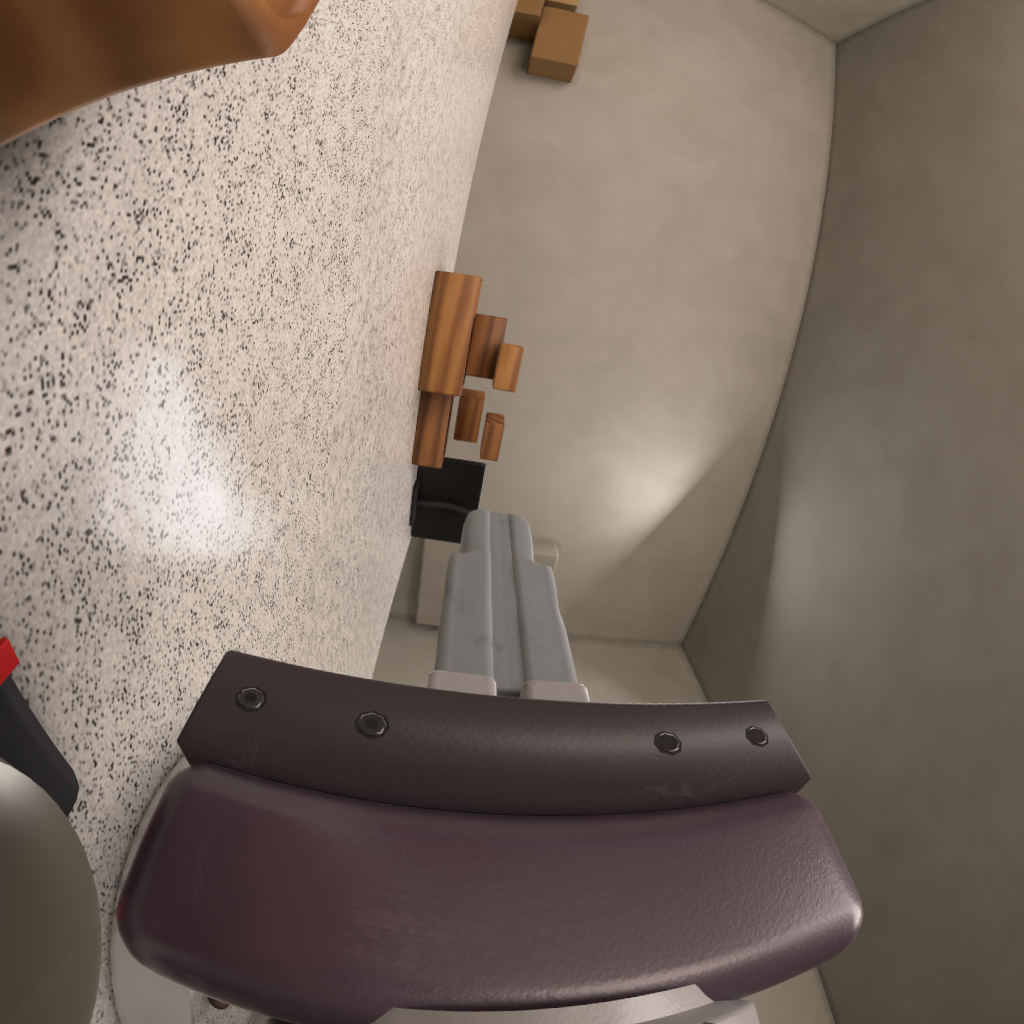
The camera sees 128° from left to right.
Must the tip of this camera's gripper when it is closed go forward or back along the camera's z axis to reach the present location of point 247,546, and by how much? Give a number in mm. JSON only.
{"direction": "forward", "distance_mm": 179}

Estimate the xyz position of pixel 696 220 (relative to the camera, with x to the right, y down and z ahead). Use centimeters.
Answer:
(105.7, -167.1, 210.7)

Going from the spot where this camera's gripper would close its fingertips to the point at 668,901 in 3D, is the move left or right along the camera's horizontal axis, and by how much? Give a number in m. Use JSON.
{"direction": "right", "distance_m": 0.025}

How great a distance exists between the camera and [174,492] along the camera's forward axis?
0.216 meters

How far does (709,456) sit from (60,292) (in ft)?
9.957

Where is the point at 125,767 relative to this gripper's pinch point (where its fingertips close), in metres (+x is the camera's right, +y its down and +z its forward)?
(-0.205, 0.128, 0.006)

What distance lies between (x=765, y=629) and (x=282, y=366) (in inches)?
112.78

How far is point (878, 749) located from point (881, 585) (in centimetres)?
76.2

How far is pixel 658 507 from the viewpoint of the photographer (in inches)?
113.95

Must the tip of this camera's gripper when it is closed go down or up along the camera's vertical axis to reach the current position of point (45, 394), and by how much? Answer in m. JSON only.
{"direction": "up", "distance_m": 0.057}

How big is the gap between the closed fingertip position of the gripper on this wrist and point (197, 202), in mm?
239

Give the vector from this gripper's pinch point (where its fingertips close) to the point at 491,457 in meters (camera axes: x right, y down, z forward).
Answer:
(-0.059, -0.188, 1.316)

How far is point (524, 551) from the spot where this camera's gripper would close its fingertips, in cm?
2.8

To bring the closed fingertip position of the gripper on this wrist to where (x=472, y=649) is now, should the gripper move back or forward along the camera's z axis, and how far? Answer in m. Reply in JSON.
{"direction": "back", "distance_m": 0.067}

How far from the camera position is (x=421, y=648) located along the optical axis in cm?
293.5

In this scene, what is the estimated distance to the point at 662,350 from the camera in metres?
2.451

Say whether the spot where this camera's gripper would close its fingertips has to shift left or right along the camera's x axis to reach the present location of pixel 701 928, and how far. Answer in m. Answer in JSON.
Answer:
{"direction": "right", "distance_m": 0.028}

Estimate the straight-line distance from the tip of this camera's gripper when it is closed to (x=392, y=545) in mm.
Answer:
1205

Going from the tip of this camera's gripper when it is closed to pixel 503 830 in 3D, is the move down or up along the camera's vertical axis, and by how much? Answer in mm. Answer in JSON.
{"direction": "down", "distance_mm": 25}

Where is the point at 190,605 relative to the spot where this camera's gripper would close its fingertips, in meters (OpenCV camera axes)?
(-0.204, 0.049, 0.092)
